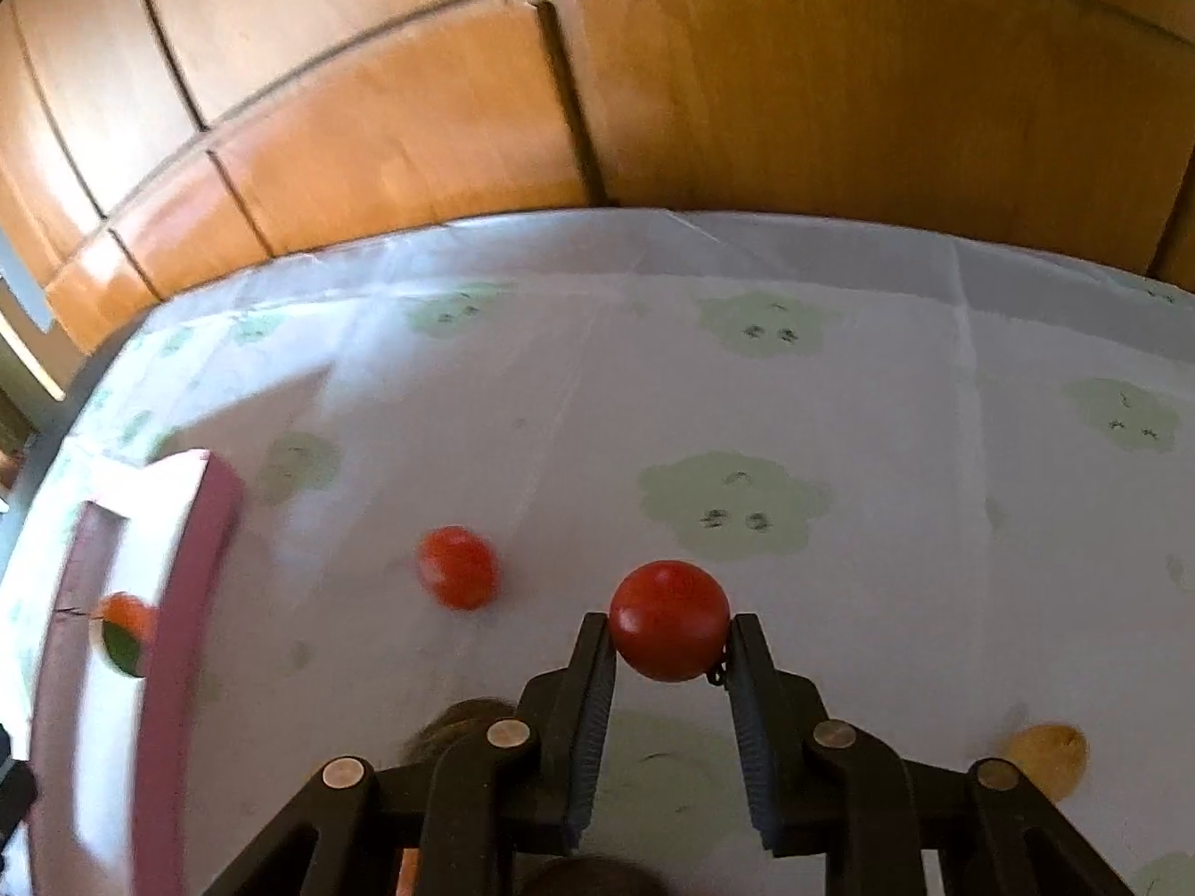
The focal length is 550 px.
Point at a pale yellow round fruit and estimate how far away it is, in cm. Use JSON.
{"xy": [1049, 752], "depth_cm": 11.2}
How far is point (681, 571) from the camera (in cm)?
11.3
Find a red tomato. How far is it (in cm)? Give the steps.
Position in the image: (668, 619)
Edges: (656, 680), (680, 562)
Apparent span = √((680 − 656)² + (680 − 562)²) = 120 px
Actual span ≈ 2.5 cm
Distance from the camera = focal length × actual span / apparent span = 550 × 2.5 / 120 = 11.5 cm
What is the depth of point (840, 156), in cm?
25.8
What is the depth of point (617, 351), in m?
0.237
